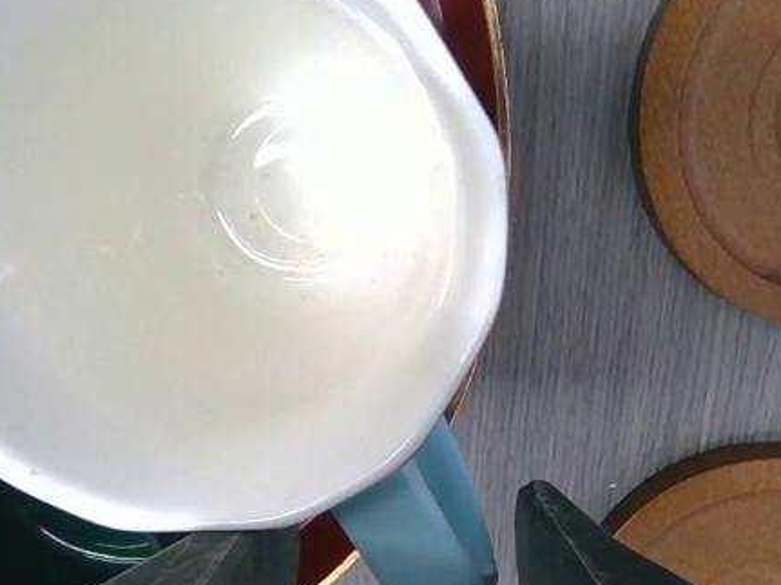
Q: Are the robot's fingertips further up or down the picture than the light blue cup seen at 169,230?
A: down
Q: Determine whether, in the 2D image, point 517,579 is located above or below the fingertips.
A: below
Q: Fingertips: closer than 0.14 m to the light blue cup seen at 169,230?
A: yes
